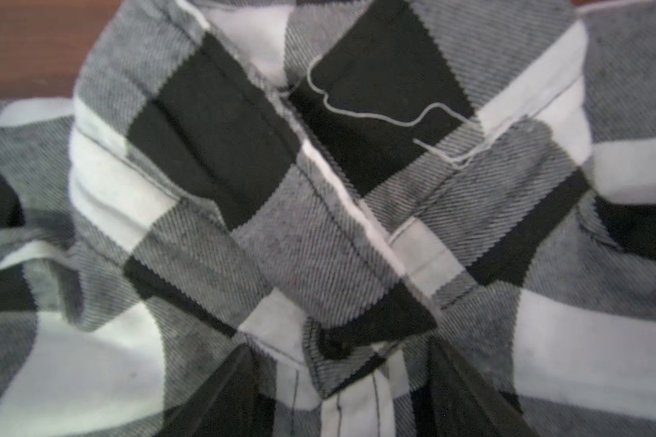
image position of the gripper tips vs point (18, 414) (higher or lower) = higher
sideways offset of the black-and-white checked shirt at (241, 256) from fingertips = left: 3 cm
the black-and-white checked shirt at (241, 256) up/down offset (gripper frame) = up: 3 cm
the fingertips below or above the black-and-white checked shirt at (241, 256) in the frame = below
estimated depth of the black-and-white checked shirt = 9 cm
